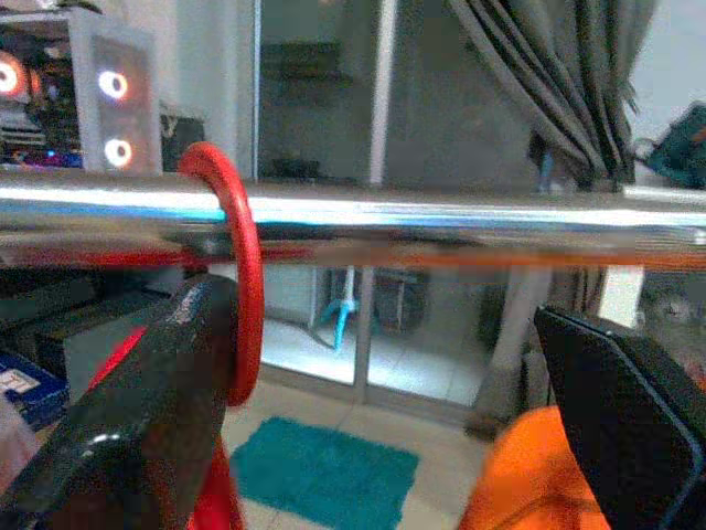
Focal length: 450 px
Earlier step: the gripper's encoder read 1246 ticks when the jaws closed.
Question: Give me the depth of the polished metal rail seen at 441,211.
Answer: 12.0 cm.

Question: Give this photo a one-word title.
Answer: Rail

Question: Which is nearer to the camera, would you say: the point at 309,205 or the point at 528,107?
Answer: The point at 309,205.

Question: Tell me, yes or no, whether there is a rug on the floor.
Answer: Yes, there is.

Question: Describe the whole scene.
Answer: A shiny metal rail runs across an indoor room, with a red hooked piece looped over it between two dark gripper fingers. Behind it are a sliding glass door, a gathered grey curtain and a teal mat on a pale tiled floor. A computer case with glowing fans sits at the upper left, and something bright orange is at the lower right.

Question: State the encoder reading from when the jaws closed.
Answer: 1246 ticks

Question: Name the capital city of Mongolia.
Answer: Ulaanbaatar

